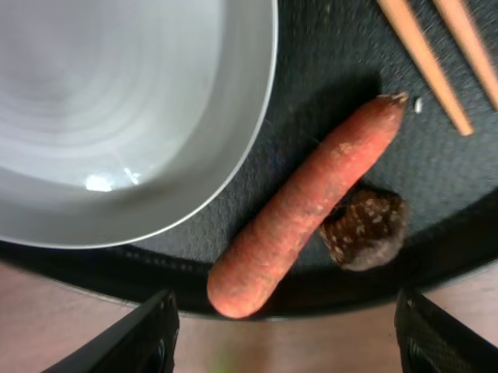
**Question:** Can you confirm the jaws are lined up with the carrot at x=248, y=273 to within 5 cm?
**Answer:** Yes.

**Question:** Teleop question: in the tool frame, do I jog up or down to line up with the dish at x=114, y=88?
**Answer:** You'd move up.

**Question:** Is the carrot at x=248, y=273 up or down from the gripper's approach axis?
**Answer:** The gripper should go down.

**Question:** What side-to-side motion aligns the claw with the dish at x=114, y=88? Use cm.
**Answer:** Best guess: 6.8 cm left.

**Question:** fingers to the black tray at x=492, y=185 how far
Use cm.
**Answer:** About 12.0 cm straight-line.

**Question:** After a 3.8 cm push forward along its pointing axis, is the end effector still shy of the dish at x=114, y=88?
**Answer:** Yes.

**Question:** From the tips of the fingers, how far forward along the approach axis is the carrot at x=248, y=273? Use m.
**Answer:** Roughly 0.048 m.

